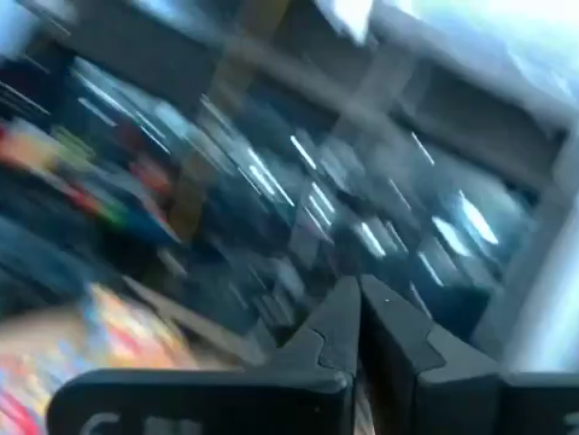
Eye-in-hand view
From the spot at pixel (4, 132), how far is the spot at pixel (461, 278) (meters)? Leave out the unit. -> 3.07
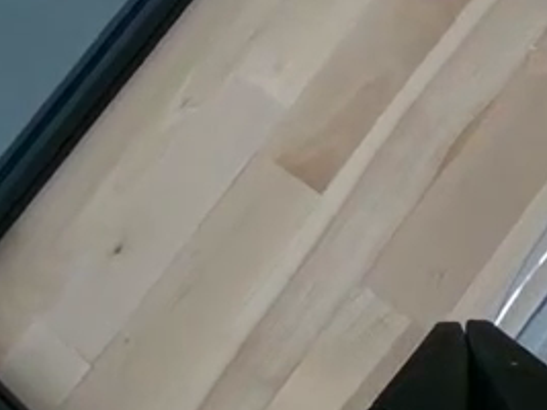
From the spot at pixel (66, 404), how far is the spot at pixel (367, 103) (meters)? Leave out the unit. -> 0.23
